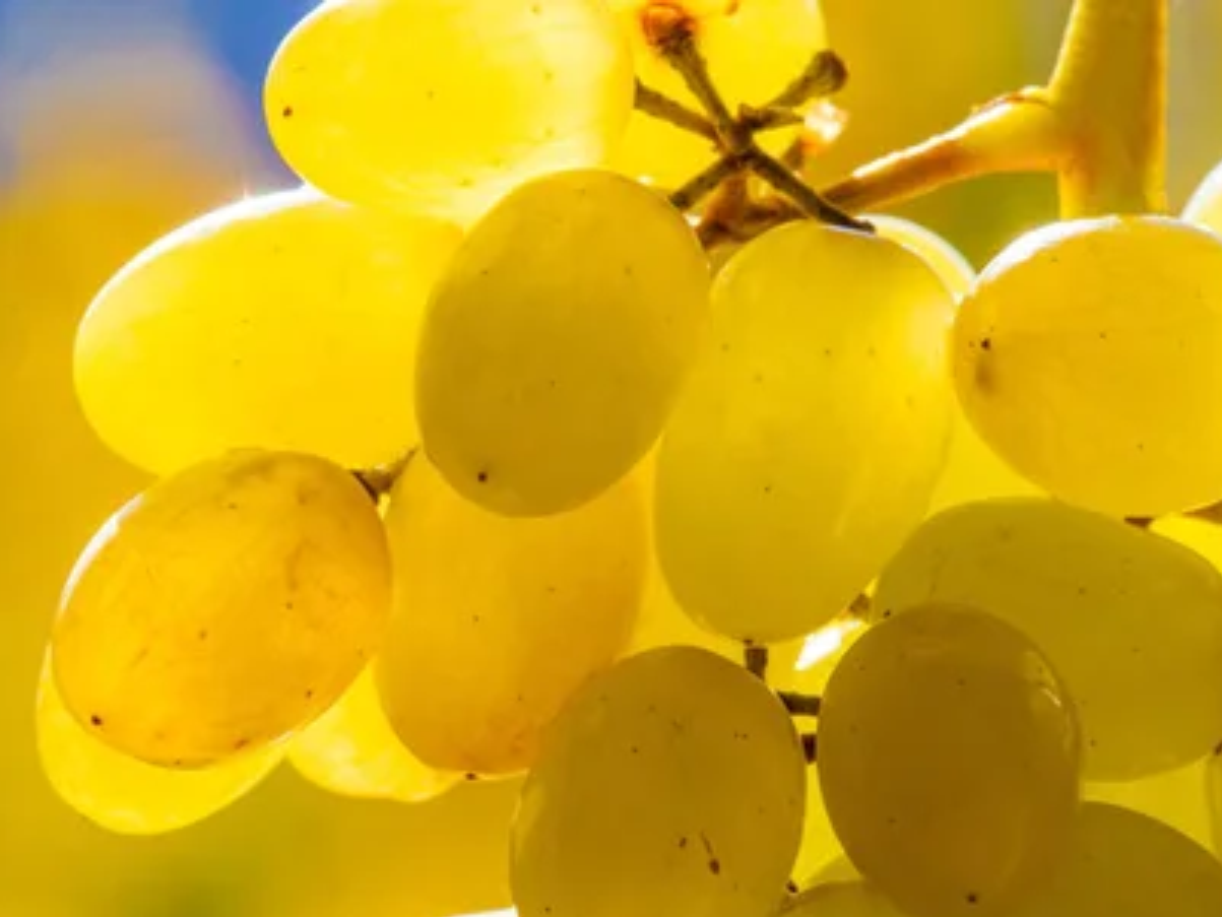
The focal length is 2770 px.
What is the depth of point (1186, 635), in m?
0.152
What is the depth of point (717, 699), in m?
0.150
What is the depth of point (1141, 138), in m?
0.182
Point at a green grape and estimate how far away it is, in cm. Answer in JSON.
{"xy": [802, 431], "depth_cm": 15.0}
